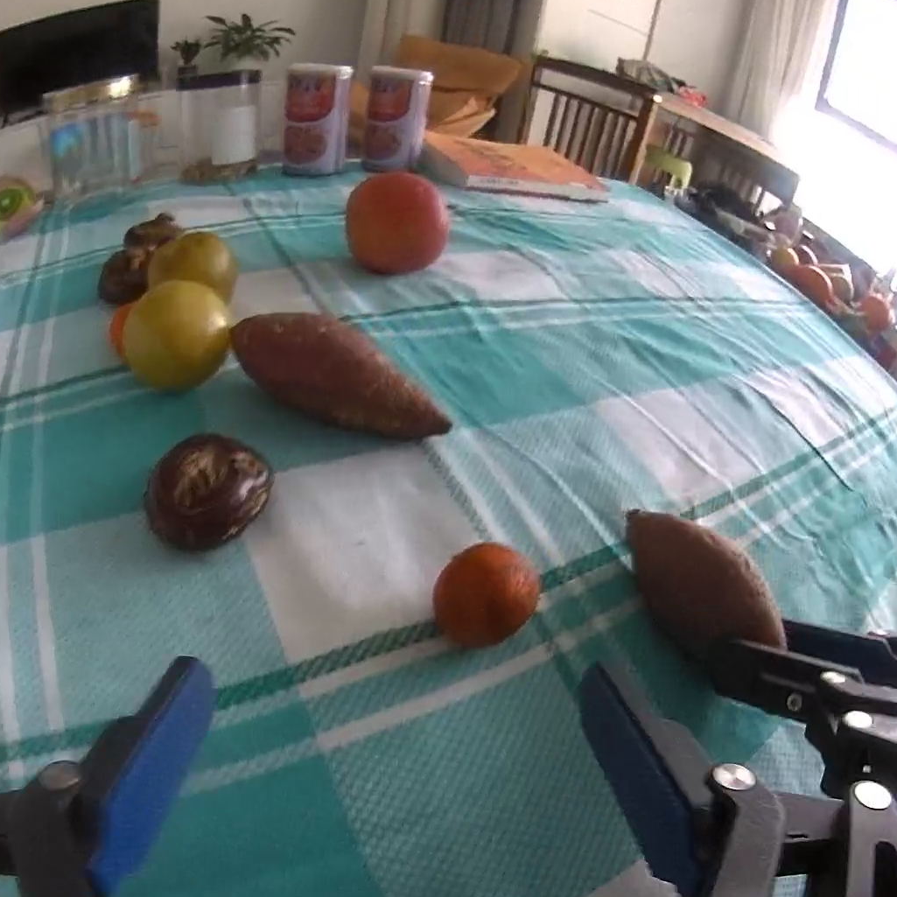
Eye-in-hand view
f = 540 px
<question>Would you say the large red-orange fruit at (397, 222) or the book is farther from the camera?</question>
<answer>The book.</answer>
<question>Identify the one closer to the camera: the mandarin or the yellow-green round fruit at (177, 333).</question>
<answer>The mandarin.</answer>
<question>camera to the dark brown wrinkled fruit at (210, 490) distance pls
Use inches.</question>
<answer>6.7 in.</answer>
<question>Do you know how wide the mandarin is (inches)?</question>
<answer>1.3 in.</answer>
